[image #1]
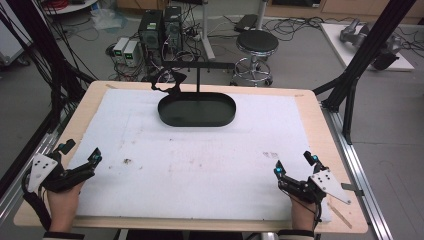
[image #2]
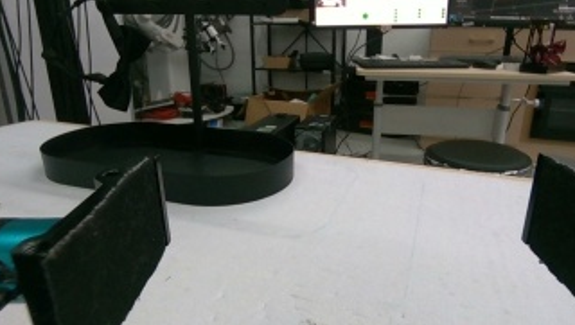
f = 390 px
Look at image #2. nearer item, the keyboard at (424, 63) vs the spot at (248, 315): the spot at (248, 315)
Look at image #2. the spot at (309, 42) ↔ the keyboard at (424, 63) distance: 1.92 m
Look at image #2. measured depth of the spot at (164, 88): 3.13 m
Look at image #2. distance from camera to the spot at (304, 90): 3.34 m
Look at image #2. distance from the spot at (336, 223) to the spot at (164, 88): 3.05 m
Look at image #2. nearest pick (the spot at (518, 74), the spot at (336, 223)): the spot at (336, 223)
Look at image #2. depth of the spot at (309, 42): 3.31 m
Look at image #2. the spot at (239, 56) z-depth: 3.47 m
